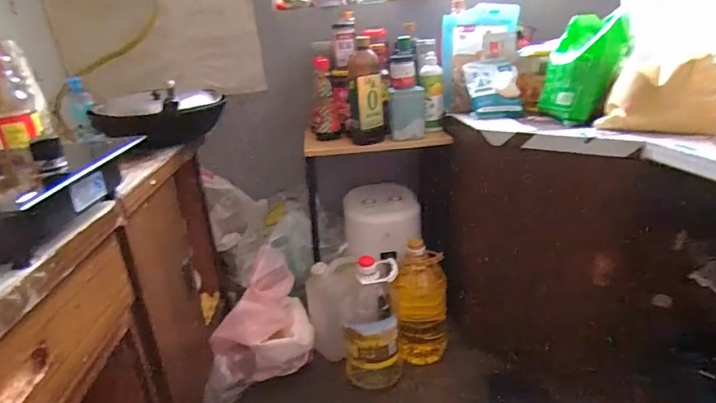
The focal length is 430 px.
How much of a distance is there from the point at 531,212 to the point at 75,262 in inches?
36.66

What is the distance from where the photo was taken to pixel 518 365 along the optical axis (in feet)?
3.66

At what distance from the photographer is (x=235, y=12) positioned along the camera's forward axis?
1417 millimetres

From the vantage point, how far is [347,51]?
1.26m

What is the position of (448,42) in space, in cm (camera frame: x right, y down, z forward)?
(26.1, -45.8, 124.4)

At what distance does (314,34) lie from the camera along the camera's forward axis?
1.40 meters

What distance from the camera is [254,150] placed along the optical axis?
1.48m

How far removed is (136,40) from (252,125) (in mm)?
423

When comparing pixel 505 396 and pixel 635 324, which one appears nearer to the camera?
pixel 635 324

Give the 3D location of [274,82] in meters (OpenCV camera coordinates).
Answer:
(-0.279, -0.394, 1.439)

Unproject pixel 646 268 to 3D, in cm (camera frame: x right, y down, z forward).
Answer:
(61.7, 14.3, 92.5)

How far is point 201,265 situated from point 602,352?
43.58 inches

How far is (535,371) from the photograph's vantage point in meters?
1.08

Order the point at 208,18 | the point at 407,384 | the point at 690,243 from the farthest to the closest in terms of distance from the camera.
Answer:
the point at 208,18 → the point at 407,384 → the point at 690,243

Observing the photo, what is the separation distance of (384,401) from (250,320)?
1.440ft

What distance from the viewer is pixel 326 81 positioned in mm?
1209

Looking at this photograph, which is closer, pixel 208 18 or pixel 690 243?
pixel 690 243

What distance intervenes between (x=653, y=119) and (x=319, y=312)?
0.91 meters

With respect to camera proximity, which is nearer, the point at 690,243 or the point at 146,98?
the point at 690,243

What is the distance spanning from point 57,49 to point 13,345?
4.083ft

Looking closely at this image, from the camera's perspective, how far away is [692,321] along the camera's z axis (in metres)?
0.88

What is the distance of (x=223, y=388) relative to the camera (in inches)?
45.16

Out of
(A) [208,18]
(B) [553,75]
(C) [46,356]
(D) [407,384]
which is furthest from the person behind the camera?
(A) [208,18]
